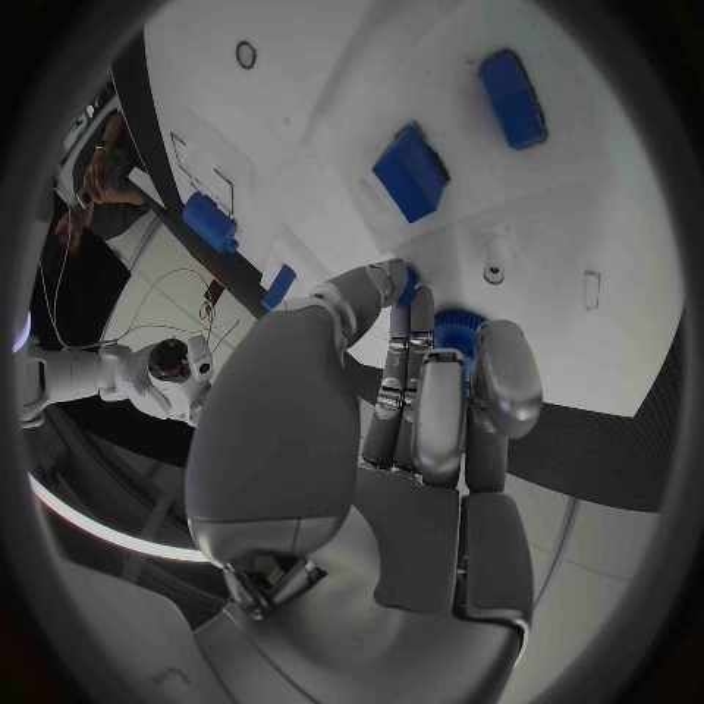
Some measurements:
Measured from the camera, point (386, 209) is 83 millimeters away.
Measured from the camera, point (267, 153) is 89 millimeters away.
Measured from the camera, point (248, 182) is 112 millimeters away.
